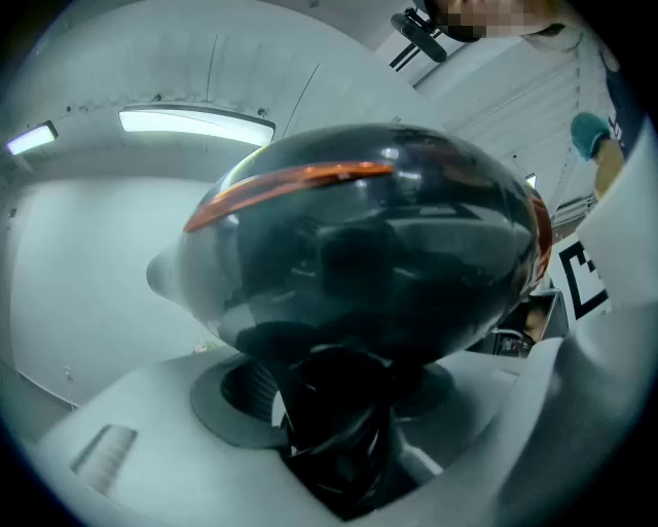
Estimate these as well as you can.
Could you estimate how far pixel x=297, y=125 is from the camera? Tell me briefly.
Pixel x=297, y=125 appears at a camera distance of 111.3 centimeters.

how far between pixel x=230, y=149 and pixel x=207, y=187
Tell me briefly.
Pixel x=230, y=149 and pixel x=207, y=187 sit about 48.3 centimeters from each other.

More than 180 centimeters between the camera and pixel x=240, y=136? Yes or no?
no

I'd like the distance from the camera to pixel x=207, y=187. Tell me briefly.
Looking through the camera, pixel x=207, y=187 is about 106.3 centimeters away.

